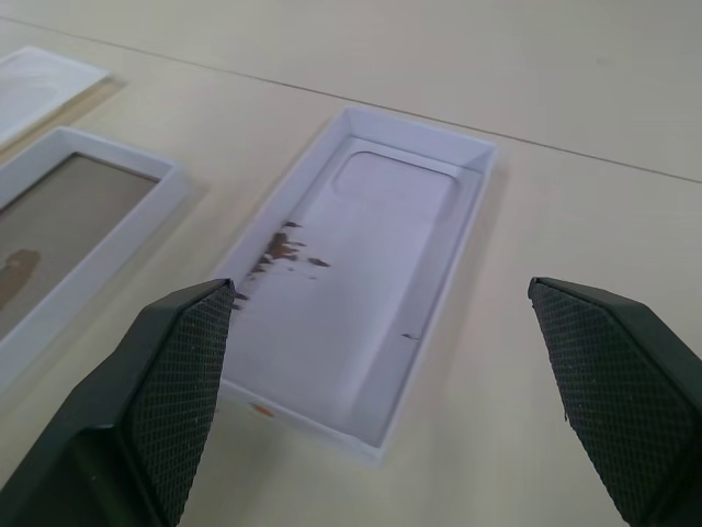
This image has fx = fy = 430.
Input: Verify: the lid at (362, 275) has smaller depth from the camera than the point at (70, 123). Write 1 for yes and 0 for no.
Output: 1
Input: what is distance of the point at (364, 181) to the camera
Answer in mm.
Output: Somewhere near 260 millimeters.
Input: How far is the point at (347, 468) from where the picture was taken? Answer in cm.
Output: 16.6 centimeters.
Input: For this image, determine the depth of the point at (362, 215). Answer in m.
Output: 0.244 meters.
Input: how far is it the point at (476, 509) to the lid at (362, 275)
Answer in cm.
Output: About 11.3 centimeters.
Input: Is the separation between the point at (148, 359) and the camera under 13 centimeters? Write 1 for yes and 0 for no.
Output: 1
